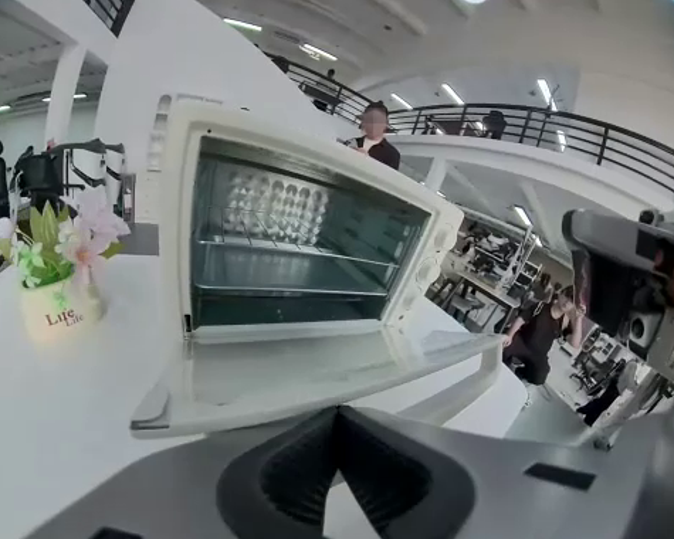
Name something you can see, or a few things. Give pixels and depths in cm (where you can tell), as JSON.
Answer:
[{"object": "small potted flower", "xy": [54, 275]}, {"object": "door", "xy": [304, 370]}, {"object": "toaster oven", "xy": [290, 227], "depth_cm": 45.4}]

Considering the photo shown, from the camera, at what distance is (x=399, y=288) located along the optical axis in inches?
14.25

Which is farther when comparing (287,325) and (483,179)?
(483,179)

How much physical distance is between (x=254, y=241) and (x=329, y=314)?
220 mm

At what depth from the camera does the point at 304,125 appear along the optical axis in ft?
10.909

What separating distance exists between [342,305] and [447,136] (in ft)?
14.416

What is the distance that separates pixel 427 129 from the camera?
429.0 cm

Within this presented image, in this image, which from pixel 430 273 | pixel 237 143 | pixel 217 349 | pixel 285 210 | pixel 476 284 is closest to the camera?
pixel 237 143

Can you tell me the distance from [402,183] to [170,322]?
31.1 cm

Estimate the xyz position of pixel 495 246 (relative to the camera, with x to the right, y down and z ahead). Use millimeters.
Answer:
(2363, -418, 2808)

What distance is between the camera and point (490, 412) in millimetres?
286

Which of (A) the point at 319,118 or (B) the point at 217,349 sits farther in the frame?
(A) the point at 319,118

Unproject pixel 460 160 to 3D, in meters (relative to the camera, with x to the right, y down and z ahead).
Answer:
(2.108, -1.934, 3.304)

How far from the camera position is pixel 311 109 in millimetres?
3249

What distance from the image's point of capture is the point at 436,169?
371.8 cm

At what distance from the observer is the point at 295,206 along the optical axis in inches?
17.09

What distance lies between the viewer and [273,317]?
278 mm

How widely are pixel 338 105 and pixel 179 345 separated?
6245 mm
